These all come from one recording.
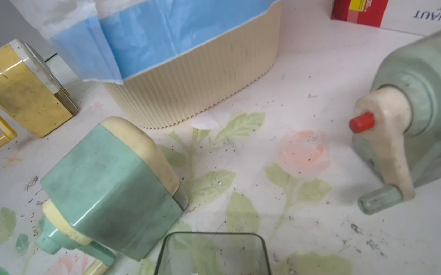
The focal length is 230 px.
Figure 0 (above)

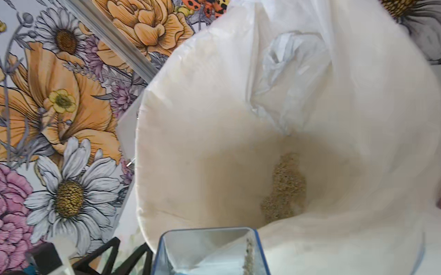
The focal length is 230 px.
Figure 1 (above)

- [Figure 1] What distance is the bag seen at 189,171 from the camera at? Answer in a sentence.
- Seen from the camera, the bag seen at 189,171 lies at a depth of 30.7 centimeters.
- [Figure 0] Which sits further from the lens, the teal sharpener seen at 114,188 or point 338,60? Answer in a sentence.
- Of point 338,60 and the teal sharpener seen at 114,188, the one with the larger depth is point 338,60.
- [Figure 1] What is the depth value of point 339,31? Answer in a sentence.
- The camera sees point 339,31 at a depth of 21.5 centimeters.
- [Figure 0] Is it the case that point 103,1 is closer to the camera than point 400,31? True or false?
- true
